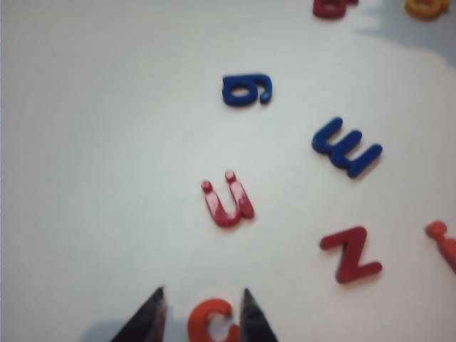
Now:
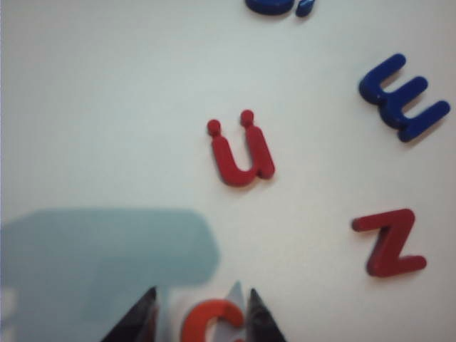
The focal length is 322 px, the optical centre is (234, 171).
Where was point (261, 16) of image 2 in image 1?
[234, 108]
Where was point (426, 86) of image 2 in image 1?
[361, 136]
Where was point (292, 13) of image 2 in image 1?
[257, 102]
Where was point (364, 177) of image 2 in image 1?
[324, 208]
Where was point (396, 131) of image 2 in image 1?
[345, 171]
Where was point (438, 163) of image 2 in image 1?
[382, 190]
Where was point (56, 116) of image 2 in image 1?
[96, 195]
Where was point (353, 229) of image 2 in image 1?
[320, 247]
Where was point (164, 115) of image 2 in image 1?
[171, 183]
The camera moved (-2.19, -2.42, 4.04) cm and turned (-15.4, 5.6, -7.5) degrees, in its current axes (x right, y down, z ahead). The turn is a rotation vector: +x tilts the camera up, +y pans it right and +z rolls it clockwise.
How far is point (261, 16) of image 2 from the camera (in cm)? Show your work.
Match in image 1: (234, 108)
Lens distortion: small
With the camera's turn undone = (234, 108) rotated by (15.4, -5.6, 7.5) degrees = (216, 9)
Shift in x = 216 - 261 = -45 px
Pixels from centre = 216 - 234 = -18 px
Depth = (focal length * move right - pixels from centre * move ahead) / shift = (322 * (-2.19) - (-18) * 4.04) / (-45) = (-705.18 - (-72.72)) / (-45) = -632.46 / (-45) = 14.1 cm
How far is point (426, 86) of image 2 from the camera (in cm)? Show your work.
Match in image 1: (361, 136)
Lens distortion: small
With the camera's turn undone = (361, 136) rotated by (15.4, -5.6, 7.5) degrees = (342, 62)
Shift in x = 342 - 426 = -84 px
Pixels from centre = 342 - 234 = 108 px
Depth = (focal length * move right - pixels from centre * move ahead) / shift = (322 * (-2.19) - 108 * 4.04) / (-84) = (-705.18 - 436.32) / (-84) = -1141.5 / (-84) = 13.6 cm
